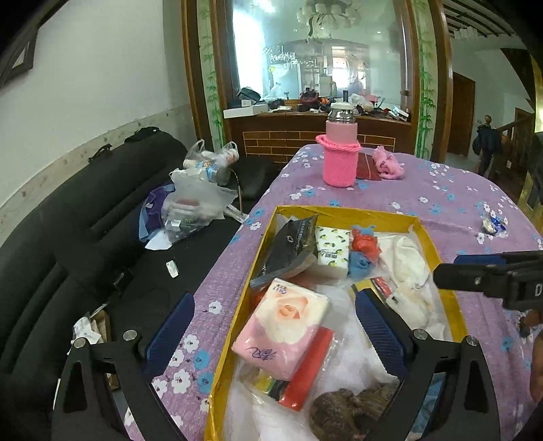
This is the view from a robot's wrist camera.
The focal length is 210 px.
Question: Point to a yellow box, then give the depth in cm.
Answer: (343, 213), 30.7 cm

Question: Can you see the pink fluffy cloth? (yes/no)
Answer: Yes

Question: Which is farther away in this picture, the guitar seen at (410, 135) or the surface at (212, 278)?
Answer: Not in frame

